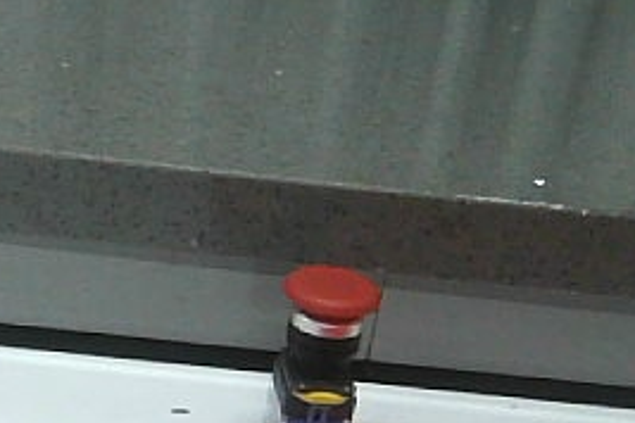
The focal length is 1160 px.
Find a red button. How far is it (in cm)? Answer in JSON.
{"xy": [329, 293], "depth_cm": 46.0}
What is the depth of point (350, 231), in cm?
52.7
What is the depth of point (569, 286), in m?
0.534
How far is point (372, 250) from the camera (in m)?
0.531
